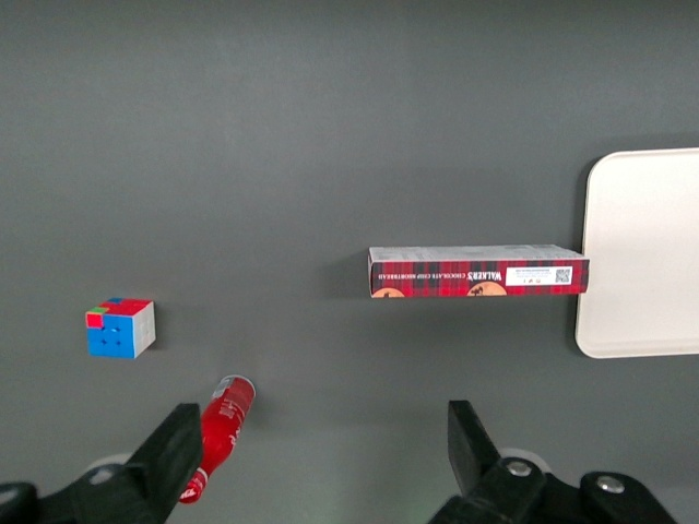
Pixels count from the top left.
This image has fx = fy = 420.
> how much further forward from the jaw tips to the box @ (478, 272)
Give it in centimetres. Return JSON.
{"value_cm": 29.5}
> To center the gripper on the box, go left or right? Return JSON.
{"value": "right"}
